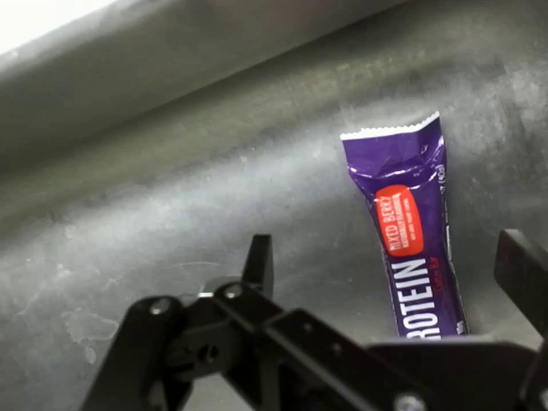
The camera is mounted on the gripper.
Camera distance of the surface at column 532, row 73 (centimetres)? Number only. 18.5
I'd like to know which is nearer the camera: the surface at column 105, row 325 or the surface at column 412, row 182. surface at column 412, row 182
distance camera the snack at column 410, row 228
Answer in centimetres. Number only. 20.1
